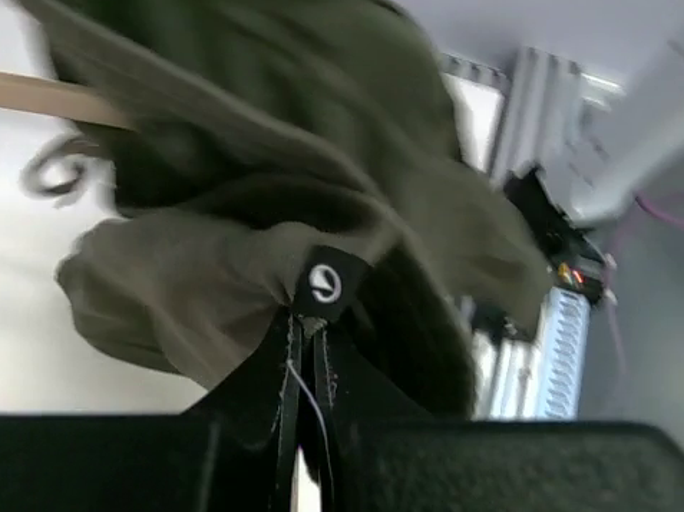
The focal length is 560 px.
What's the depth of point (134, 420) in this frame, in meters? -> Approx. 0.034m.
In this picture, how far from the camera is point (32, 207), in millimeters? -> Approx. 580mm.
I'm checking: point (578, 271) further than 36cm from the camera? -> Yes.
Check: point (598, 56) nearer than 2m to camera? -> Yes.
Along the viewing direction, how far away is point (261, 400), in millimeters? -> Approx. 82mm.
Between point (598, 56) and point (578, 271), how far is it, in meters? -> Approx. 0.313m.
